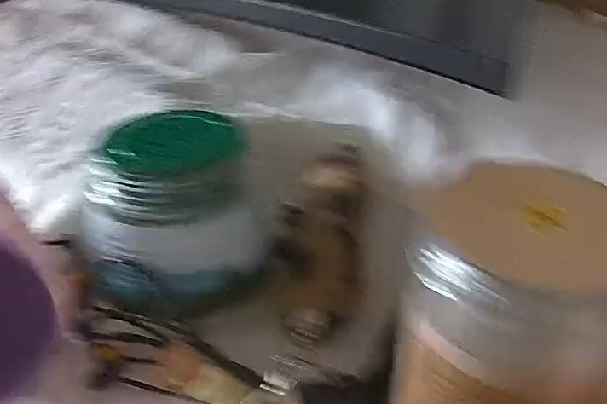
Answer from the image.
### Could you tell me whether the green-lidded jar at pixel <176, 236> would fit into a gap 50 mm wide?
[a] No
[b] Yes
[a]

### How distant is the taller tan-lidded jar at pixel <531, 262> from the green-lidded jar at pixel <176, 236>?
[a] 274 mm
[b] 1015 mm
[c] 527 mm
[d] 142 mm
[d]

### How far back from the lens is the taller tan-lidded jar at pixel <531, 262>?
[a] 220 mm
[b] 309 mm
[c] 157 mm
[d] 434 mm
[c]

